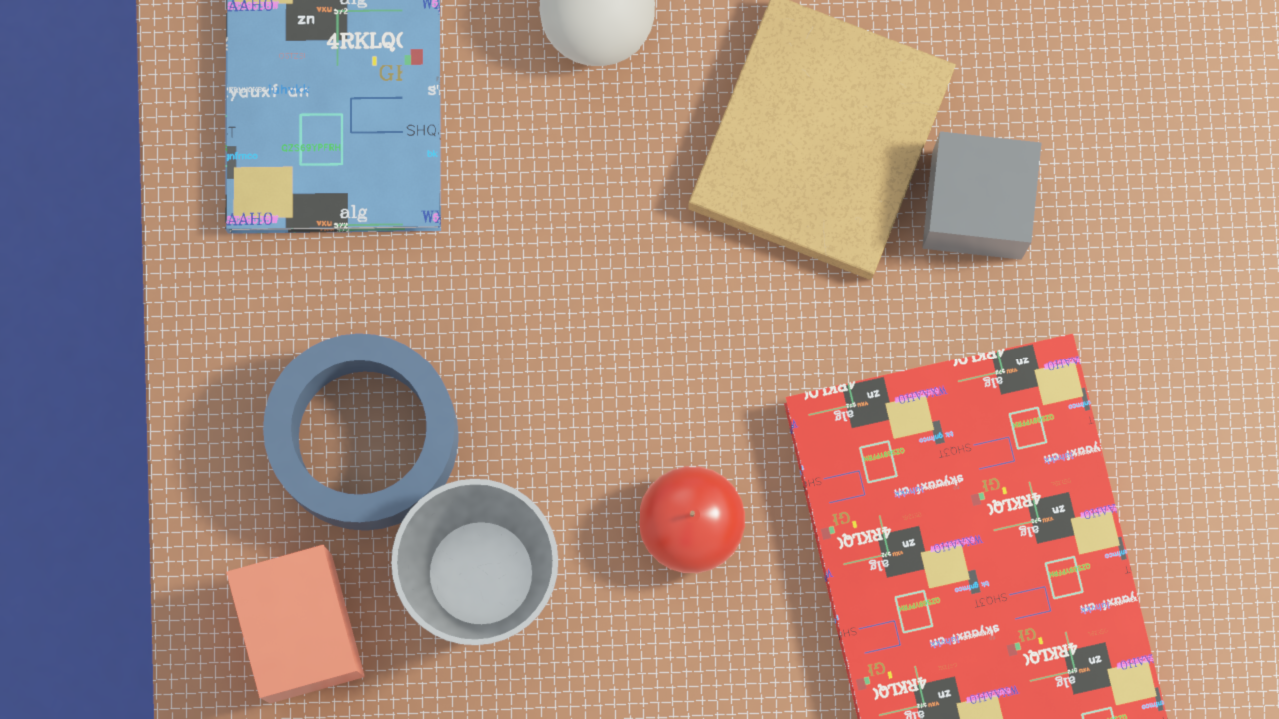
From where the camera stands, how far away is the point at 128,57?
2970 millimetres

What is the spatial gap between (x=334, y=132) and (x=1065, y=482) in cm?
46.3

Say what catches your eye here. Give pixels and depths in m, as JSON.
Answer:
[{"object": "cup", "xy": [474, 561], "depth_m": 2.157}]

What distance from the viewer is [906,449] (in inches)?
84.31

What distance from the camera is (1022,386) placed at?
2.146 m

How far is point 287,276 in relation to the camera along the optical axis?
2185 mm

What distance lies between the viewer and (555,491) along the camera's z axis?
2.167 m

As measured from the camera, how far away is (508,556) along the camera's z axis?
2158 millimetres

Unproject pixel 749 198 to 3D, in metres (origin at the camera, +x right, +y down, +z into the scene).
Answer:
(0.063, -0.092, 2.167)

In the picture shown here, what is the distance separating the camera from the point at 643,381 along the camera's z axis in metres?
2.176

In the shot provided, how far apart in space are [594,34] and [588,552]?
29.5 cm

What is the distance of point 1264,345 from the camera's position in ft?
7.145

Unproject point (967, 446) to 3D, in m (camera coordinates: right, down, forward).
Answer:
(0.185, 0.049, 2.142)

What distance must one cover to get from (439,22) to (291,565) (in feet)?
1.102

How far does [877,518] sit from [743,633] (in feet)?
0.334
